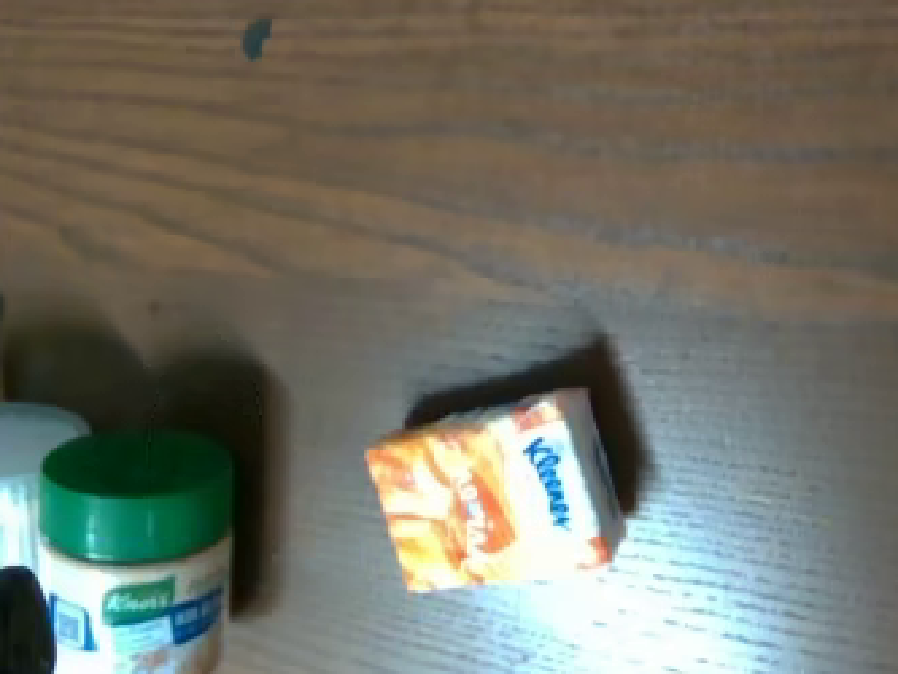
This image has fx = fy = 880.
1. Which side, left or right, should the arm veer to deliberately nudge the green-lidded jar?
left
2. Tapping the green-lidded jar on its right side as the camera sees it: will that move the green-lidded jar away from the orange packet at (492, 478)?
yes
